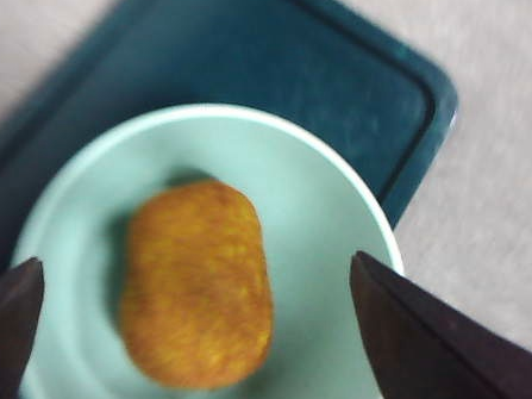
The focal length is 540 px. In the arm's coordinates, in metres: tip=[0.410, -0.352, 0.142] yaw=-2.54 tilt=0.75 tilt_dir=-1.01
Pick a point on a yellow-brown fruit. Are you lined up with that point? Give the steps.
Yellow-brown fruit: pixel (196, 286)
Spot straight below the gripper: (196, 300)
Offset right in the image: about 0.000 m
Offset up in the image: about 0.005 m
Image right, in the arm's axes = (cos(yaw), sin(yaw)) = (cos(-2.54), sin(-2.54)) = (-0.824, -0.566)
Image up, in the arm's axes = (-sin(yaw), cos(yaw)) = (0.566, -0.824)
Move = offset right * image right + offset up * image up = 0.000 * (-0.824, -0.566) + 0.005 * (0.566, -0.824) = (0.003, -0.004) m
Goal = tip + move = (0.410, -0.352) + (0.003, -0.004) = (0.413, -0.356) m
Length of the move = sqrt(0.003^2 + (-0.004)^2) = 0.005 m
Lined up (within 0.02 m)? 0.005 < 0.02, so yes
